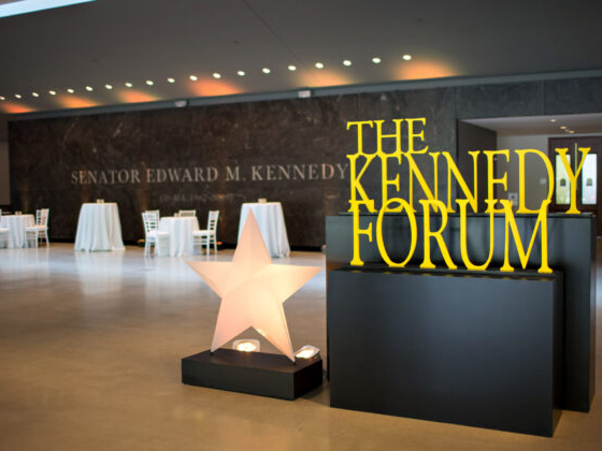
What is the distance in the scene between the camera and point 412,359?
123 inches

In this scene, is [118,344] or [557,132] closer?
[118,344]

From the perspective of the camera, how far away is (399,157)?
332 centimetres

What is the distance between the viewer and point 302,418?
323cm

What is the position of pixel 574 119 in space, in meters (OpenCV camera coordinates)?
(4.95, -1.92, 11.29)

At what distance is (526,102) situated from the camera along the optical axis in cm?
1070

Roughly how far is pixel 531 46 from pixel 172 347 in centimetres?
754

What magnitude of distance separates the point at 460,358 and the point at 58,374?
2.58m

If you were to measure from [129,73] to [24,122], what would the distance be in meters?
4.78

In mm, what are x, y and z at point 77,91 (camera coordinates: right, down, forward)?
(-4861, -2918, 13855)

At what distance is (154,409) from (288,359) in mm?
827

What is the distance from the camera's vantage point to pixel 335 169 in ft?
40.2

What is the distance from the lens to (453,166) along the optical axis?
3321mm

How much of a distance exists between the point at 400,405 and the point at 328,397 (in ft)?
1.63

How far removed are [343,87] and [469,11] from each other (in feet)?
12.1

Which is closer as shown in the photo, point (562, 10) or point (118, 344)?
point (118, 344)

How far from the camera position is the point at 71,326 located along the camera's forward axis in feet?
18.0

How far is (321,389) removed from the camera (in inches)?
145

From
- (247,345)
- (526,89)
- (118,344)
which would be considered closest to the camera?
(247,345)

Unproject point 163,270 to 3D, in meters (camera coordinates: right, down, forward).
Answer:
(-2.06, 0.67, 9.52)

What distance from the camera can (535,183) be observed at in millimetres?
14847

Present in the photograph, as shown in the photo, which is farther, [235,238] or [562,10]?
[235,238]

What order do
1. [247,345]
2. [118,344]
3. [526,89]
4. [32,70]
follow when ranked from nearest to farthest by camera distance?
[247,345]
[118,344]
[526,89]
[32,70]
